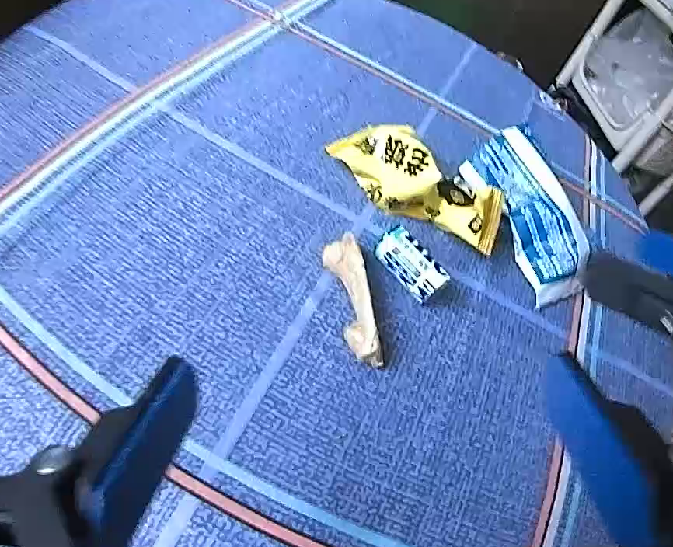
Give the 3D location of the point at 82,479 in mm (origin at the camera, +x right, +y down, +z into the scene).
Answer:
(-43, 35, 67)

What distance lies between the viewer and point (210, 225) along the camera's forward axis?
23.8 centimetres

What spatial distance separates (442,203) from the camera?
26.2 cm

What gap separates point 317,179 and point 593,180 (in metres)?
0.260

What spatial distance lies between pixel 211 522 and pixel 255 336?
0.086 metres

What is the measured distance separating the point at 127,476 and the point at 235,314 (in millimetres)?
144

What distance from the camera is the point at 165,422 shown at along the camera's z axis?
3.50 inches

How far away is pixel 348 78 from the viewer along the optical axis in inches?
13.76

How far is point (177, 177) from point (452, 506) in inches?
8.48

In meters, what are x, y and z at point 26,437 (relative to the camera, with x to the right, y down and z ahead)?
(-0.124, 0.068, 0.153)

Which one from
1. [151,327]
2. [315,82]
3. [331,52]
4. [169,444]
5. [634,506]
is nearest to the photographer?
[634,506]

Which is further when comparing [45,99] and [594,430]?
[45,99]

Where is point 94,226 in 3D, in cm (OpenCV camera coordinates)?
(-12.1, -2.1, 21.6)

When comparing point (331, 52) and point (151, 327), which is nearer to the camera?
point (151, 327)

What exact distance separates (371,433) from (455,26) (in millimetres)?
1179

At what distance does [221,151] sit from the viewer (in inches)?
10.53

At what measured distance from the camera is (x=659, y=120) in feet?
2.413

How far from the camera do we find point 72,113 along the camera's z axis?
24.9 centimetres

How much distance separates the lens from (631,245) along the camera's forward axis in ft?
1.119

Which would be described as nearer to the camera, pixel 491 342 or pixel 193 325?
pixel 193 325

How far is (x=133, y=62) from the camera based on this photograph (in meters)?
0.288

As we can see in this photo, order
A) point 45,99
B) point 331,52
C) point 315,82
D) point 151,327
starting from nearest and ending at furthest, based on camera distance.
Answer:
point 151,327 < point 45,99 < point 315,82 < point 331,52

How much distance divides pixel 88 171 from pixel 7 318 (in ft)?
0.310
